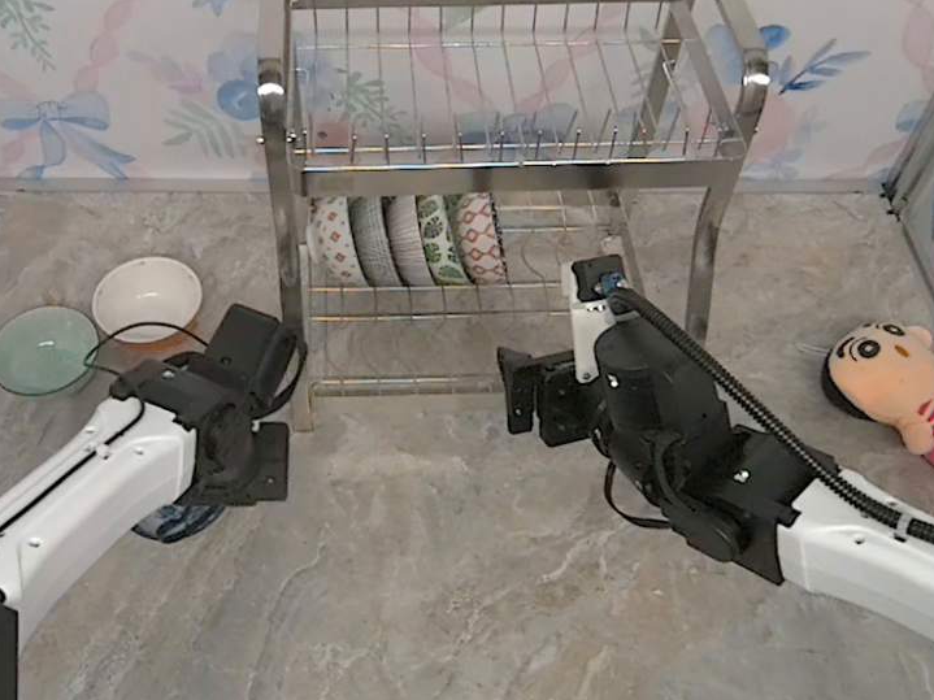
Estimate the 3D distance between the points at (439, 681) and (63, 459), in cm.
45.6
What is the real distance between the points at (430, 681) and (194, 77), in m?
0.712
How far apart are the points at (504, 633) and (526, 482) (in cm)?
15.8
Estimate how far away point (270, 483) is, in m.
0.794
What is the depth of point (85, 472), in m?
0.544
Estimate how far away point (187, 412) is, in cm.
61.7
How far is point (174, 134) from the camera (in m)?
1.213
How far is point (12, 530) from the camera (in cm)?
49.2
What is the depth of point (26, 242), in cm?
118.0
